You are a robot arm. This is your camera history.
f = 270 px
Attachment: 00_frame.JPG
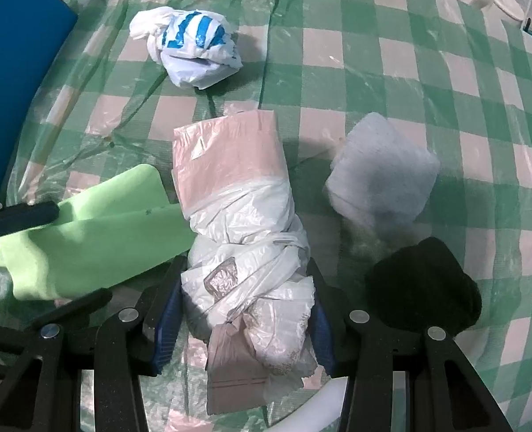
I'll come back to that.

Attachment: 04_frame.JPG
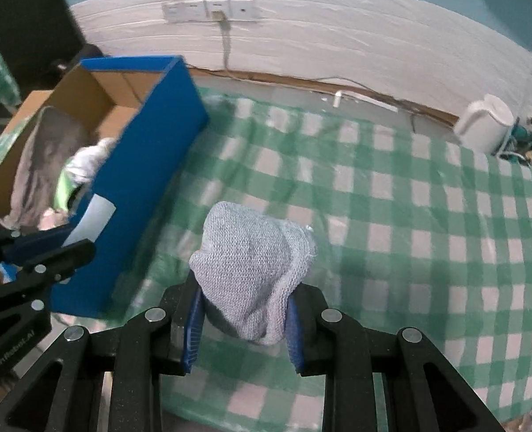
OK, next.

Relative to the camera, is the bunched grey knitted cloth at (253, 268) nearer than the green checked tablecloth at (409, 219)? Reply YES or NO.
YES.
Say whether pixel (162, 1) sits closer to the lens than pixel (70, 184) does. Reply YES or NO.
NO.
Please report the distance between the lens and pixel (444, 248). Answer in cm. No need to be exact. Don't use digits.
Twenty-nine centimetres.
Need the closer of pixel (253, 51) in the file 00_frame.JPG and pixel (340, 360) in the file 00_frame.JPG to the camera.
Pixel (340, 360) in the file 00_frame.JPG.
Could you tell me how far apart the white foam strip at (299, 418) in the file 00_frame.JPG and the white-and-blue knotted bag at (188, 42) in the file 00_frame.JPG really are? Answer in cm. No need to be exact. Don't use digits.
Twenty-two centimetres.
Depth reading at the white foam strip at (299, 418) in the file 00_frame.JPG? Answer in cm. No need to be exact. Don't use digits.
Twelve centimetres.
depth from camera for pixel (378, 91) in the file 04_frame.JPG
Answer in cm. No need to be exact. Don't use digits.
Eighty-one centimetres.
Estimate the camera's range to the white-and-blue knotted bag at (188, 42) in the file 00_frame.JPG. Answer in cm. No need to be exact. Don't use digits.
Thirteen centimetres.
